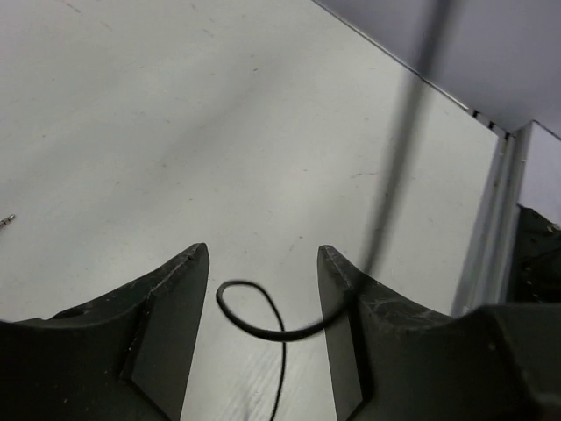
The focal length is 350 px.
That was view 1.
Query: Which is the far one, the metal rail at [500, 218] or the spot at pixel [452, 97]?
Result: the spot at pixel [452, 97]
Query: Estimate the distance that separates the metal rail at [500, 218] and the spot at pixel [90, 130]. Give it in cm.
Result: about 44.3 cm
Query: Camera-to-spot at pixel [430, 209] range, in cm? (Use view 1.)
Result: about 36.9 cm
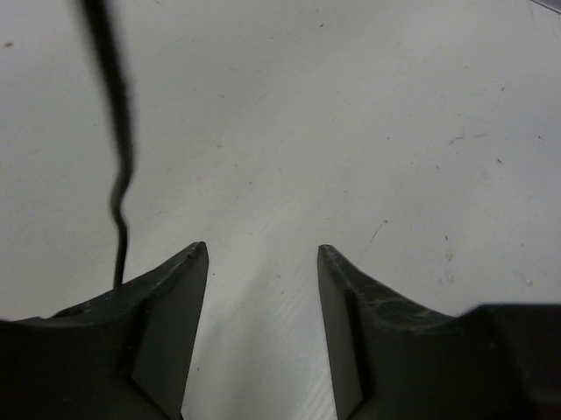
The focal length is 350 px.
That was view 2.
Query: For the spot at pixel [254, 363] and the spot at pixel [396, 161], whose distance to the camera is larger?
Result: the spot at pixel [396, 161]
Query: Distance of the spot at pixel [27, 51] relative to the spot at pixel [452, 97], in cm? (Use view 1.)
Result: about 54.7 cm
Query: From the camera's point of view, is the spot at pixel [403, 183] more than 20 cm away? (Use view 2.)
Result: yes
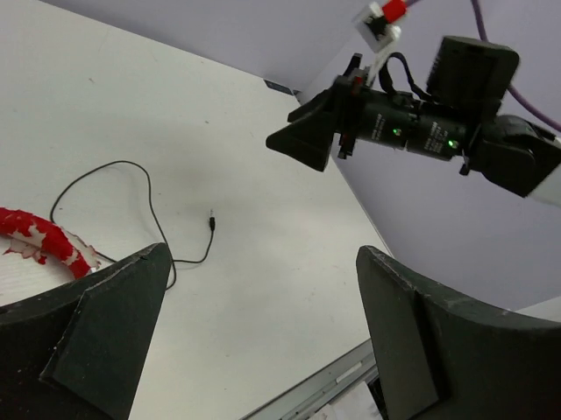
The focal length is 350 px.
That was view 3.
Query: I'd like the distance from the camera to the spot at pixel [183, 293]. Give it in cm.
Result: about 43.1 cm
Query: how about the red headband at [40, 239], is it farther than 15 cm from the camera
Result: yes
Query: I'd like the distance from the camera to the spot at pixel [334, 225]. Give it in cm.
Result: about 73.9 cm
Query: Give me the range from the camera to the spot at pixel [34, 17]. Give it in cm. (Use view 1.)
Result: about 31.5 cm
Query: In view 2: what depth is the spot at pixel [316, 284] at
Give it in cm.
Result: about 21.7 cm
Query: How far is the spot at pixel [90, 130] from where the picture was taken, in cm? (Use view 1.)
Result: about 28.1 cm
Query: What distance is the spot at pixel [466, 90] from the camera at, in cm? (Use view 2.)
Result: about 30.1 cm
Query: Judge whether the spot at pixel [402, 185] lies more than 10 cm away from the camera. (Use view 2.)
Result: yes
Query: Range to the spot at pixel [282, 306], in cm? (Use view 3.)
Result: about 52.1 cm
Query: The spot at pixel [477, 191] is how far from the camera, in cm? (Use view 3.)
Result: about 76.3 cm
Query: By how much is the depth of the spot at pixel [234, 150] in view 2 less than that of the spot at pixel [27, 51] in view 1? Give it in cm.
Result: 4.1 cm
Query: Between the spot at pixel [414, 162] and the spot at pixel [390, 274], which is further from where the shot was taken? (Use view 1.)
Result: the spot at pixel [414, 162]
